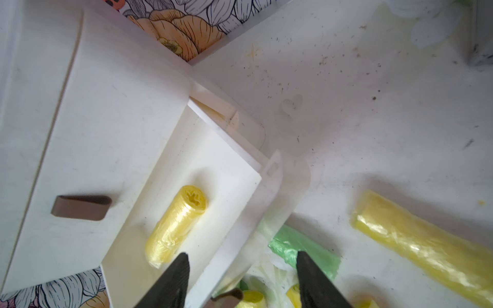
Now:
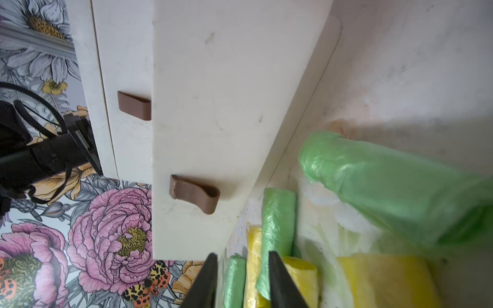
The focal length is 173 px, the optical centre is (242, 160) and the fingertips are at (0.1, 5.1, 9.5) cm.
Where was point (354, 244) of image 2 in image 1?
[284, 277]
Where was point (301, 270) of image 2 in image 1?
[255, 303]
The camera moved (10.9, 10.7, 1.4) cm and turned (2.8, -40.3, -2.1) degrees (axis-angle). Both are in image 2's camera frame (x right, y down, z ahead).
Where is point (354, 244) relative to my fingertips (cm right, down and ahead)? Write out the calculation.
In image 1: (284, 277)
Lens distortion: small, but non-square pixels can throw off triangulation
Depth ≈ 12.5 cm
Right of the camera ≈ 8.2 cm
Down from the camera ≈ 5.7 cm
Offset = (right, down, depth) - fingertips = (8.2, 5.7, 12.5) - (0.1, 5.1, 9.5) = (8.1, 0.6, 3.0) cm
If I closed now, would that point be between the fingertips? no
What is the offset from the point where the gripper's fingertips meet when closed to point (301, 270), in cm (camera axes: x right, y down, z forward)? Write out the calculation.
In image 1: (255, 303)
Lens distortion: small
With the camera's turn undone = (255, 303) rotated by (-2.8, 40.3, 2.1) degrees = (409, 383)
Shift in y = 383 - 270 = 113 px
Pixels from centre = 383 - 160 = 223 px
Depth = (focal length · move down - pixels from centre · move ahead) / shift = (173 · 10.7 - 223 · 1.4) / 113 = (1851.1 - 312.2) / 113 = 1538.9 / 113 = 13.6 cm
Right of the camera ≈ 4.6 cm
Down from the camera ≈ 8.1 cm
Offset = (right, down, depth) - fingertips = (4.6, 8.1, 13.6) - (0.1, 5.1, 9.5) = (4.5, 3.0, 4.1) cm
If I closed now, would that point be between the fingertips? no
